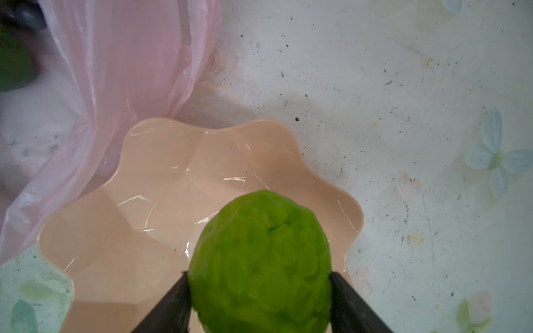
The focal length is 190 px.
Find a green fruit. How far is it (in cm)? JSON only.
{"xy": [259, 269], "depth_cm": 7.1}
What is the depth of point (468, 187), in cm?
25.2
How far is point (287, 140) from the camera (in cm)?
14.7
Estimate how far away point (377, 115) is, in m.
0.230
